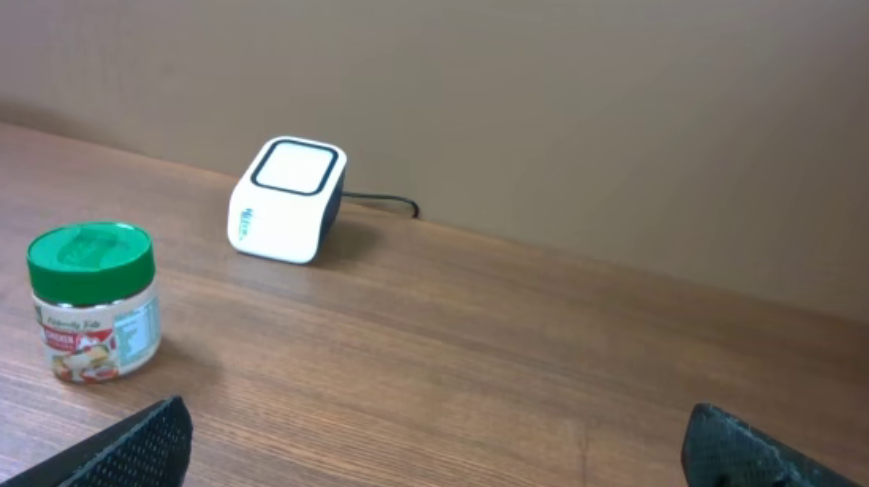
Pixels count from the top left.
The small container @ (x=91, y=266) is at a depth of 29.5 cm.
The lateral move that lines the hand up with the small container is 20.1 cm to the left.
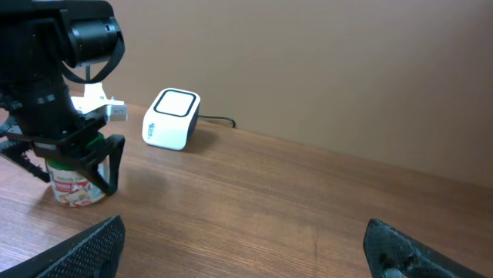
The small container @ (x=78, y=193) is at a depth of 31.0 cm.
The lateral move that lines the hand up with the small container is 20.9 cm to the left.
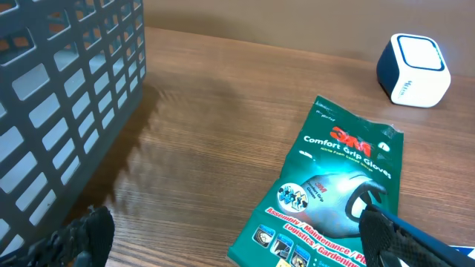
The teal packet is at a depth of 27.3 cm.
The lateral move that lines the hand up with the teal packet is 11.7 cm to the right.
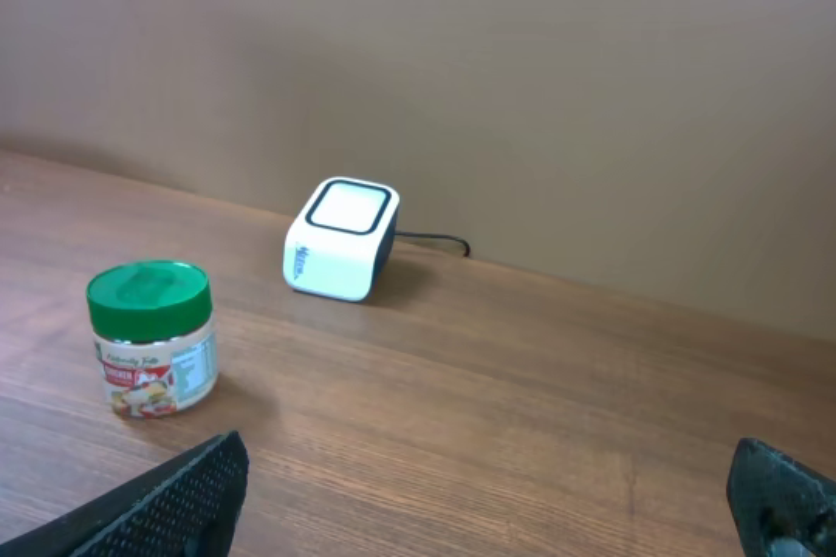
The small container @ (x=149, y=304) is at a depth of 29.5 cm.
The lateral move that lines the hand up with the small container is 20.1 cm to the left.
